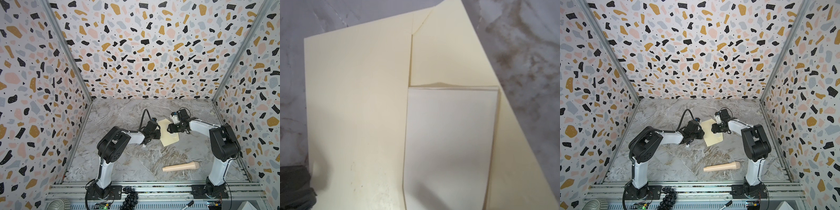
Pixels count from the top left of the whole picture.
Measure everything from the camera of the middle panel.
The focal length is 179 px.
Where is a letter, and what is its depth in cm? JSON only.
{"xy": [449, 138], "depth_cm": 10.9}
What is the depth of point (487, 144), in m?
0.102
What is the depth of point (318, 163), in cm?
14.3
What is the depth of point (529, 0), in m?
0.102
